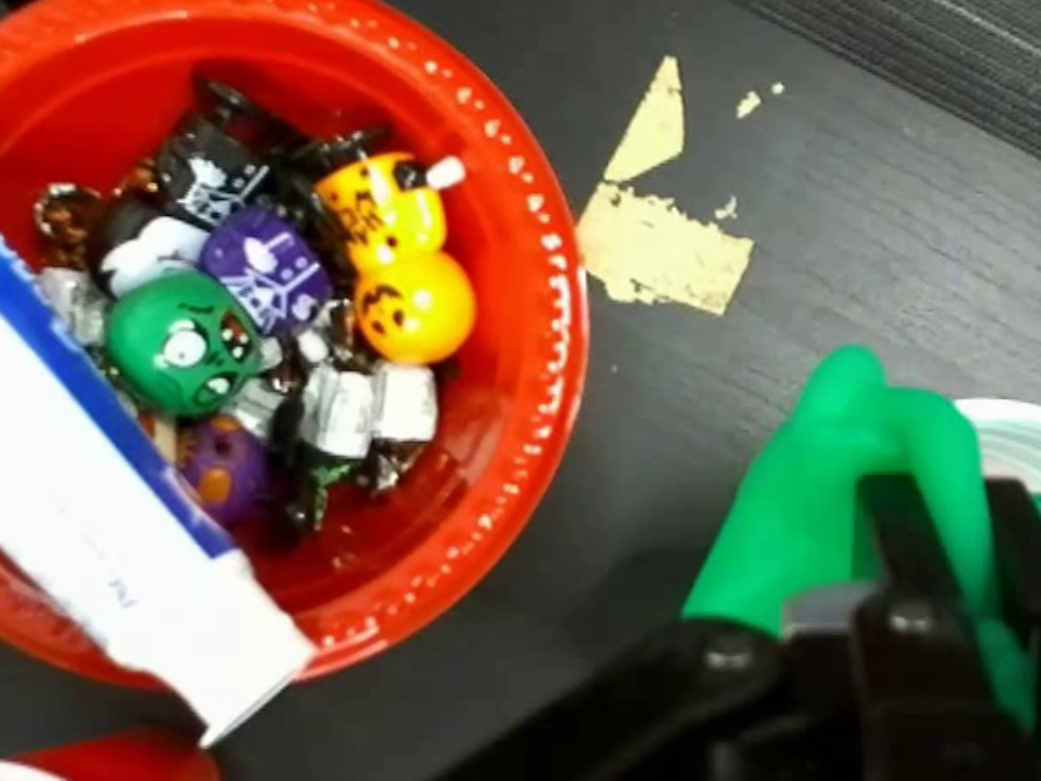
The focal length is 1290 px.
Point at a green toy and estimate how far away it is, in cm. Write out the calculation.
Pixel: (180, 328)
Edge pixels: (128, 291), (231, 395)
Apparent size = √((231 − 128)² + (395 − 291)²) = 146 px
True size ≈ 3.3 cm
Depth = focal length × true size / apparent size = 1290 × 3.3 / 146 = 29.2 cm
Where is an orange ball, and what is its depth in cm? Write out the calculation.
Pixel: (415, 298)
Edge pixels: (364, 333), (470, 287)
Apparent size = √((470 − 364)² + (333 − 287)²) = 116 px
True size ≈ 2.9 cm
Depth = focal length × true size / apparent size = 1290 × 2.9 / 116 = 32.2 cm
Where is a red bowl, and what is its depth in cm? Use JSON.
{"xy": [55, 99], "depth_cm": 31.9}
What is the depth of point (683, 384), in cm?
37.4
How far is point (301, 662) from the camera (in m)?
0.28
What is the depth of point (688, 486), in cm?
37.2
